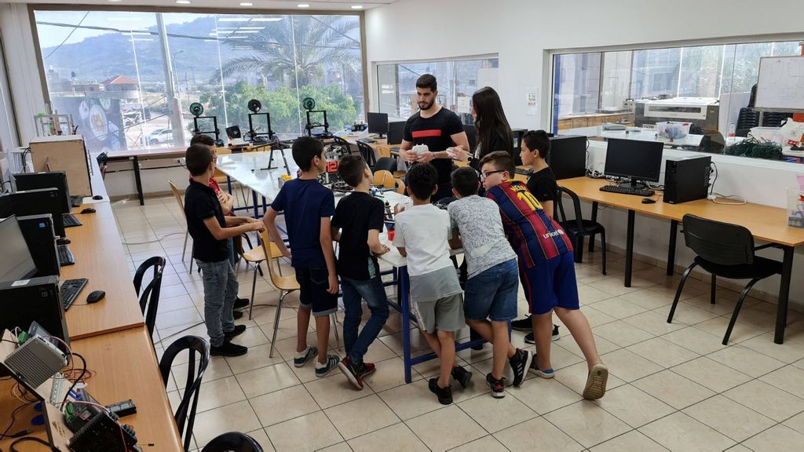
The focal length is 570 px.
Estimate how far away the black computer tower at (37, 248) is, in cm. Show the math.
Edges: (33, 215), (47, 276)
Real size ≈ 31.7 cm
Apparent size = √((47 − 33)² + (276 − 215)²) = 63 px
Depth = focal length × real size / apparent size = 570 × 31.7 / 63 = 286.8 cm
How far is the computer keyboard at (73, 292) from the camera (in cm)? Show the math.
Edges: (87, 278), (64, 310)
Real size ≈ 19.4 cm
Apparent size = √((87 − 64)² + (310 − 278)²) = 39 px
Depth = focal length × real size / apparent size = 570 × 19.4 / 39 = 283.5 cm
